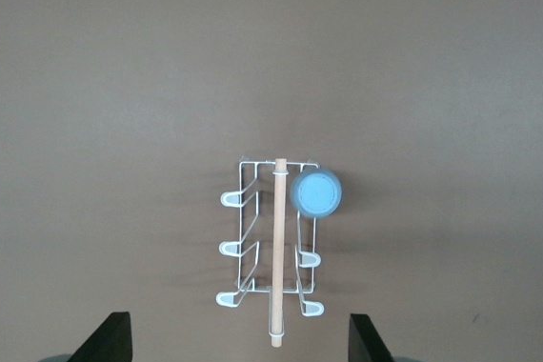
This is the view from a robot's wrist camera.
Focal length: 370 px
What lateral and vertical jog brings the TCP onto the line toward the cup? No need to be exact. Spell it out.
Eight centimetres right and four centimetres up
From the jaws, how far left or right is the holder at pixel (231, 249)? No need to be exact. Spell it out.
Three centimetres left
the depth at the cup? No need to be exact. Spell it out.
Forty-seven centimetres
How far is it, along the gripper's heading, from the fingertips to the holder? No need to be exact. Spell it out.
Thirty-three centimetres
